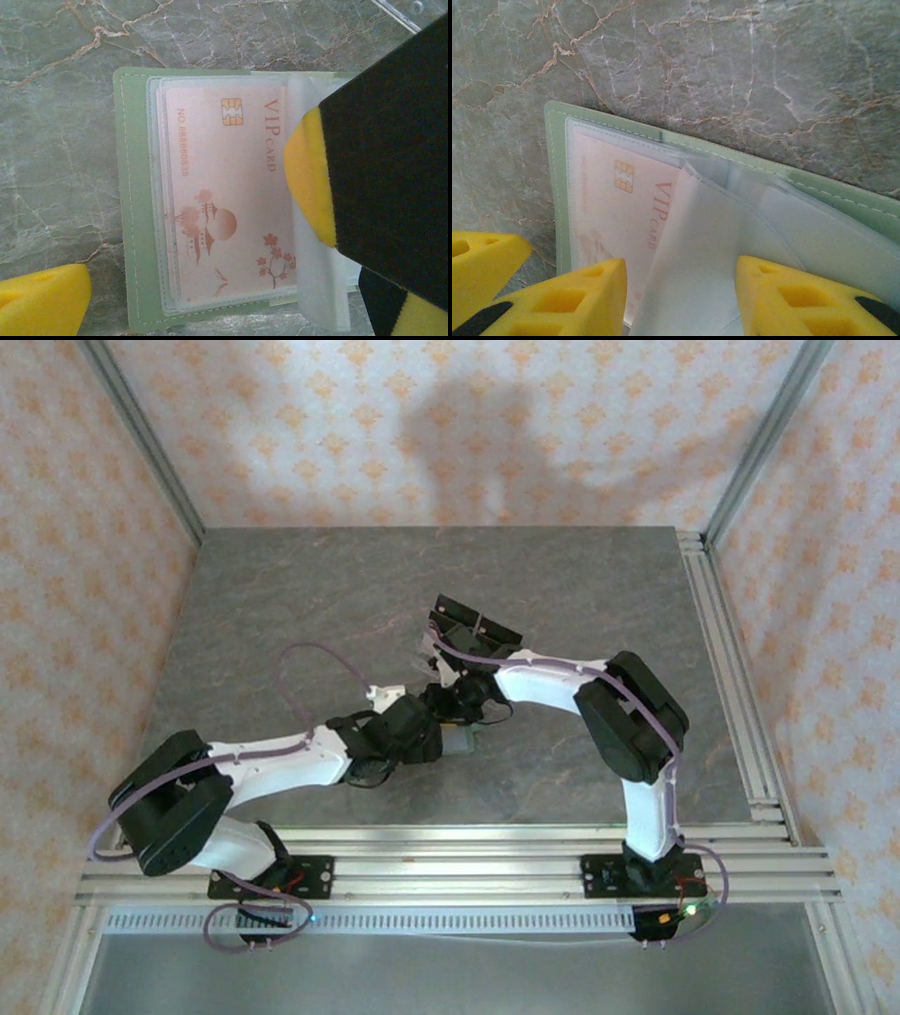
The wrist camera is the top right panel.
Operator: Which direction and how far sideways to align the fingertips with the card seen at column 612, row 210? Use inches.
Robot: 1.1 to the left
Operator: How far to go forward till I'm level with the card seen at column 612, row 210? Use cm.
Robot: 2.3
